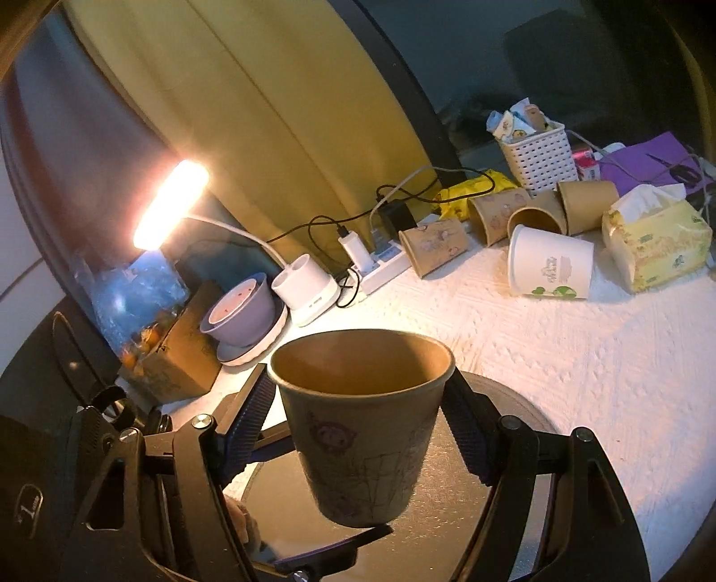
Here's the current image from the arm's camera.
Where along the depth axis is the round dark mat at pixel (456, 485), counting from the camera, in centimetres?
15.6 centimetres
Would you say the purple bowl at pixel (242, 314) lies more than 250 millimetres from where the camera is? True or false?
true
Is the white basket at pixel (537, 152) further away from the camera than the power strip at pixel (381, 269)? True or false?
false
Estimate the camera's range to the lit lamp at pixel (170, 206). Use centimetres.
28.7 centimetres
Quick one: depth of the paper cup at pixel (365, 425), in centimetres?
7.6 centimetres
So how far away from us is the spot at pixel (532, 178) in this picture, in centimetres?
30.5 centimetres
